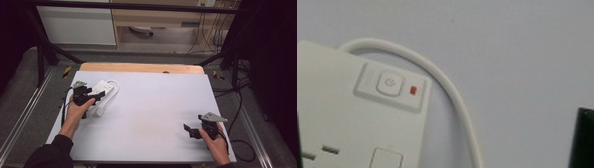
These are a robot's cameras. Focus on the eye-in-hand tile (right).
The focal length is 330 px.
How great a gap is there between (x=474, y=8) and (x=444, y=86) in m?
0.131

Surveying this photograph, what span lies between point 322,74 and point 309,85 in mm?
11

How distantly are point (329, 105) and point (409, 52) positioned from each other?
0.308ft

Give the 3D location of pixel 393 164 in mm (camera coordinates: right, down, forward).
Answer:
(-25, 38, 151)

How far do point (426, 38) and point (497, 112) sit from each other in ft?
0.283

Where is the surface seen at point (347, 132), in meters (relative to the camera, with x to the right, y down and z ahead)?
(-0.048, 0.024, 0.155)

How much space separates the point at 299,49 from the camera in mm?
184

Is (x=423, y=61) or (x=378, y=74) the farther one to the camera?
(x=423, y=61)

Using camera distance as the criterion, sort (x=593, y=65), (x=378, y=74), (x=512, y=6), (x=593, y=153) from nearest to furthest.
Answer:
(x=593, y=153) < (x=378, y=74) < (x=593, y=65) < (x=512, y=6)

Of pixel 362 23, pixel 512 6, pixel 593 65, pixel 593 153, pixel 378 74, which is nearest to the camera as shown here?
pixel 593 153

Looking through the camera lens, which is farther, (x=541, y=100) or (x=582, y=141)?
(x=541, y=100)

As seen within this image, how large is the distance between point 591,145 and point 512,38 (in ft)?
0.749

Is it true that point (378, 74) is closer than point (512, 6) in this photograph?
Yes

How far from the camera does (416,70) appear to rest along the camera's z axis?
0.788ft

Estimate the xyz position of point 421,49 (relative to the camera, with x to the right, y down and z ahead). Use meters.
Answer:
(-0.020, -0.027, 0.262)

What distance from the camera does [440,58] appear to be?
0.261 meters

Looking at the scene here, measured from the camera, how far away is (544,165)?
0.217 metres

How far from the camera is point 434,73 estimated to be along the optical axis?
0.239 metres

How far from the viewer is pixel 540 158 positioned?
0.726 ft

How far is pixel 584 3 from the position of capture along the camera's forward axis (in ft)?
1.390

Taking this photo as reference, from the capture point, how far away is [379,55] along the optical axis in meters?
0.239

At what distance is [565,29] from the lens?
14.24 inches

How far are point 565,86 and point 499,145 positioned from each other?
4.06 inches
